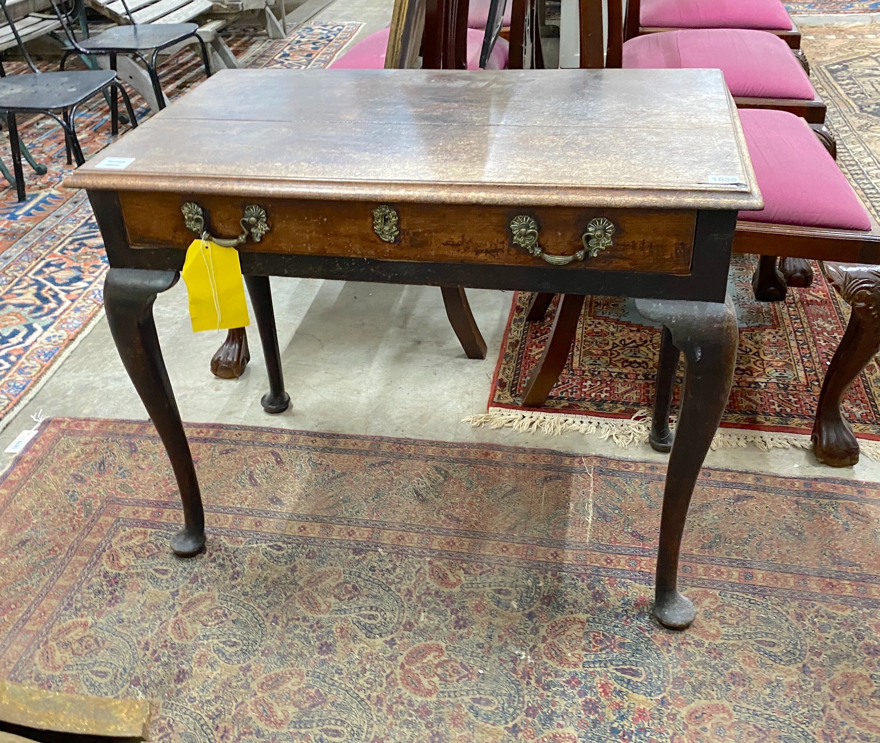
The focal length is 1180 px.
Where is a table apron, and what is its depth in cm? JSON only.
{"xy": [459, 270], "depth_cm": 139.5}
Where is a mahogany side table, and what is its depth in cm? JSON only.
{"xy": [441, 212], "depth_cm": 135.2}
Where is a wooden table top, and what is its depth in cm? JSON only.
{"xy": [444, 138], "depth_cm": 144.5}
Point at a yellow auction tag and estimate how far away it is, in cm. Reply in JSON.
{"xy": [215, 287], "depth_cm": 143.9}
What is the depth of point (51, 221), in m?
2.862
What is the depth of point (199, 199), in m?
1.399
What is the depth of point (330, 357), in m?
2.213
